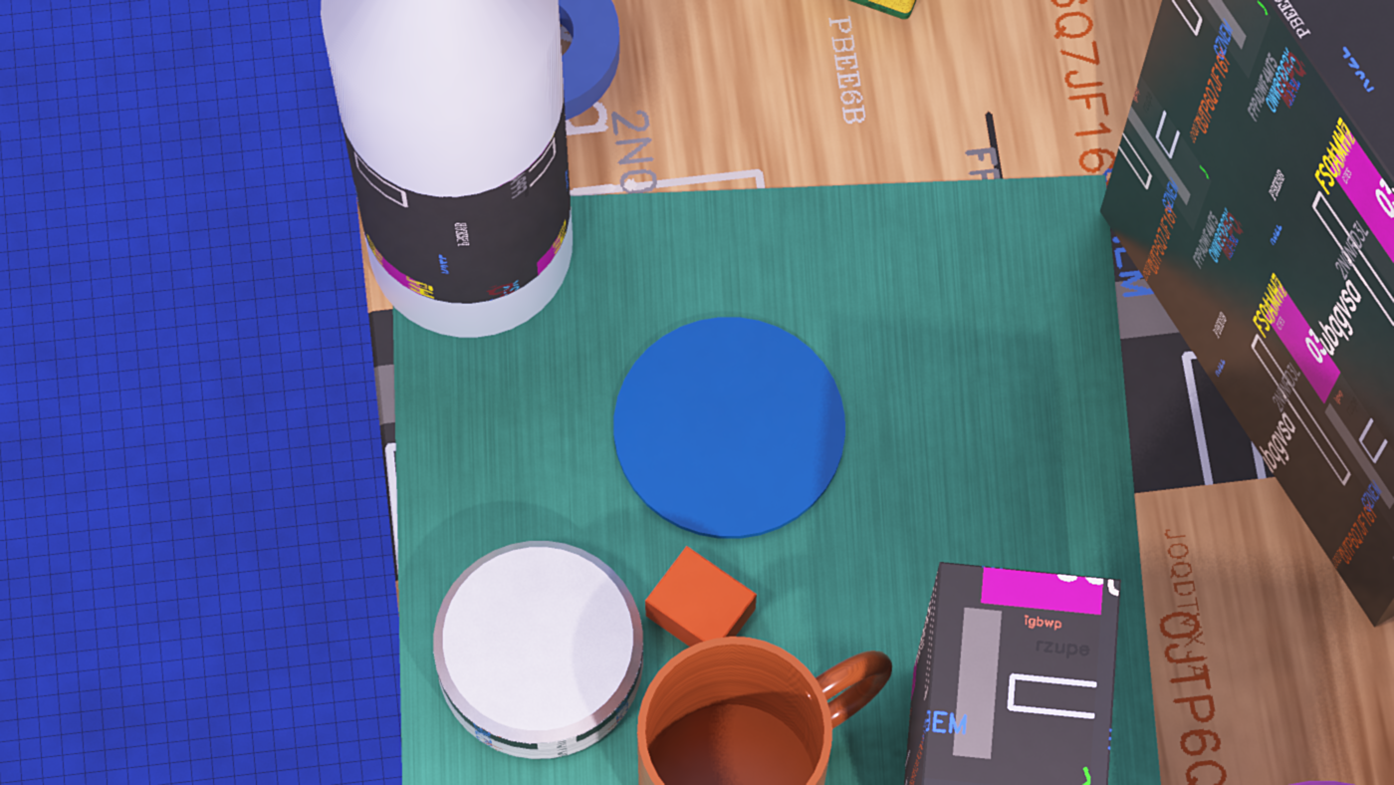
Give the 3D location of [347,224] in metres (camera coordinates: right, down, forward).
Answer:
(-0.240, -0.115, 2.501)

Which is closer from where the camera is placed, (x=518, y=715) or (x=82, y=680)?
(x=518, y=715)

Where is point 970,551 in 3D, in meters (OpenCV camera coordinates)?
(0.114, 0.066, 1.525)

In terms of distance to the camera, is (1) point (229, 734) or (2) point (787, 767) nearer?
(2) point (787, 767)

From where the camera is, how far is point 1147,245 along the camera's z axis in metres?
1.540

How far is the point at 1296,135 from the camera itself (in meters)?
1.322

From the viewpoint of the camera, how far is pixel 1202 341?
5.040 ft

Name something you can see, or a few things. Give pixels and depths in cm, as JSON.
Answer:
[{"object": "mug", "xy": [748, 714], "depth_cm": 149.7}, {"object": "coaster", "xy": [729, 427], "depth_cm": 153.8}]

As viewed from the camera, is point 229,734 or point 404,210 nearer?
point 404,210

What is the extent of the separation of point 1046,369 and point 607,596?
0.219 m

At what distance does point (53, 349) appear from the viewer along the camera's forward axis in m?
2.469

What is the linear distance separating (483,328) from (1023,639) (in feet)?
1.016

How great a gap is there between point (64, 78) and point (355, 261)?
0.248 m

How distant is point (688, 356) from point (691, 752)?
17.3 centimetres

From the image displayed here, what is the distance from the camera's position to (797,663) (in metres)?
1.409

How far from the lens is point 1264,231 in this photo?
140.3cm

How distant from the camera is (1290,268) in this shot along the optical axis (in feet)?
4.579

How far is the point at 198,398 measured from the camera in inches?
96.77
